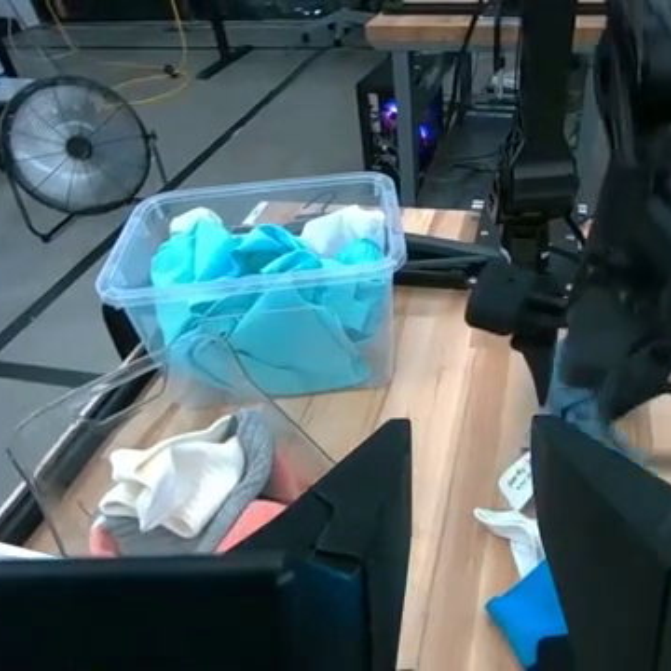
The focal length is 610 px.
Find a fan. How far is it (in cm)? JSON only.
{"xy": [77, 140], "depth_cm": 236.2}
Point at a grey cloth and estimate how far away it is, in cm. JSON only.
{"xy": [118, 524], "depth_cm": 39.2}
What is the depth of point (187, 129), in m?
3.213
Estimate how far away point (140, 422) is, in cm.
56.1
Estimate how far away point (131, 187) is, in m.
2.476
